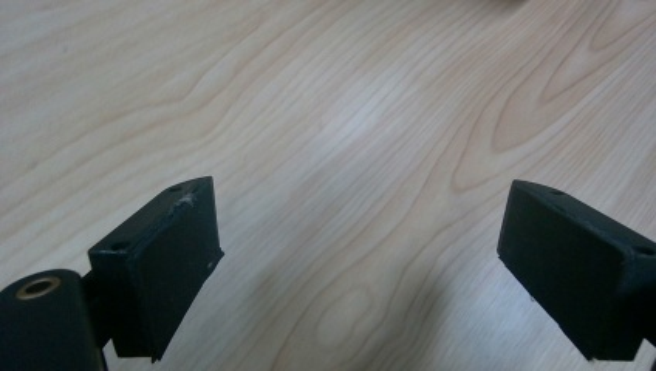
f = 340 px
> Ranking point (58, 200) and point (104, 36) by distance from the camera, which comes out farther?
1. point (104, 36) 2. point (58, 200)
1. point (104, 36)
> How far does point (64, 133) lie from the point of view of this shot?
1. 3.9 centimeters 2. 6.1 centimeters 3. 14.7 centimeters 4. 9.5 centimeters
3. 14.7 centimeters
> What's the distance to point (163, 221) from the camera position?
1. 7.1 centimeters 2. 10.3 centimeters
1. 7.1 centimeters
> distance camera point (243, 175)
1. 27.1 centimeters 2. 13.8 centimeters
2. 13.8 centimeters
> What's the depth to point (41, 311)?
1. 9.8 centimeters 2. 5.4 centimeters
2. 5.4 centimeters
